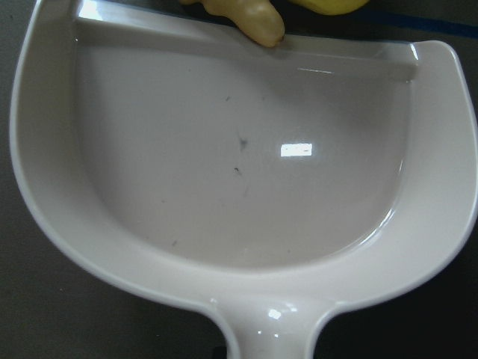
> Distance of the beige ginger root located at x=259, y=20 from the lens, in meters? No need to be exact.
About 0.20 m from the camera.
